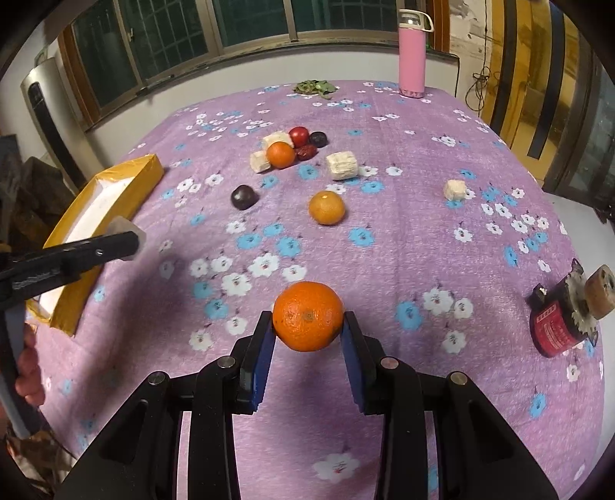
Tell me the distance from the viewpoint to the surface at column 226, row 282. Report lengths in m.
Close to 0.192 meters.

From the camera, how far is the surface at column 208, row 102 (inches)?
It's roughly 21.4 inches from the lens.

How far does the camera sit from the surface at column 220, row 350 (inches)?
Roughly 6.2 inches from the viewpoint.

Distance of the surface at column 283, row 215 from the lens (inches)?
It's about 9.0 inches away.

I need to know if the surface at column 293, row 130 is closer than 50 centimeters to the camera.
yes

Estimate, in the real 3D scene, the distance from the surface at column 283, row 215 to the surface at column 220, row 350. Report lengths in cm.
~13.7 centimeters

